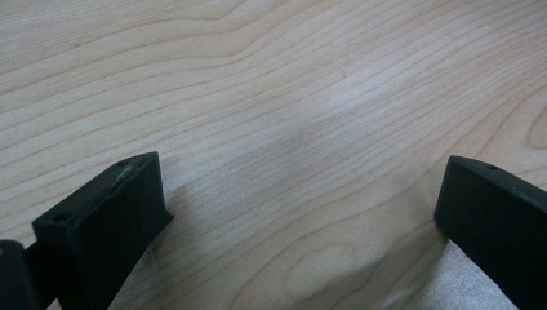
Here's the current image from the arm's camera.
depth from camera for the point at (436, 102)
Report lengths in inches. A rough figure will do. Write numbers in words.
four inches

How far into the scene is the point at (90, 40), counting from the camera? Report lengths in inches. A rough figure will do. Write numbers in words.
five inches

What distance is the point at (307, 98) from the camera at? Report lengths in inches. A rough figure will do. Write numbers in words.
four inches

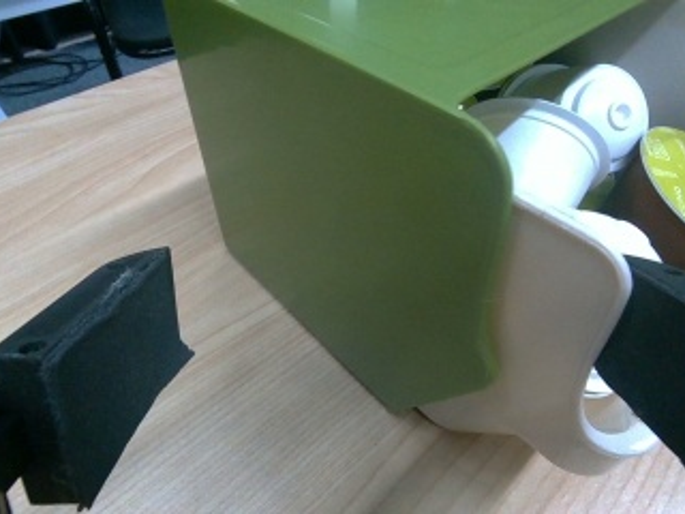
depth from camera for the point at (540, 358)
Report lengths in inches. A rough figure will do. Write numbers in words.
four inches

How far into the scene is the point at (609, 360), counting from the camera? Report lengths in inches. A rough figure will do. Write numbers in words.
three inches

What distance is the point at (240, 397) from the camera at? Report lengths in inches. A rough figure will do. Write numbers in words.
seven inches

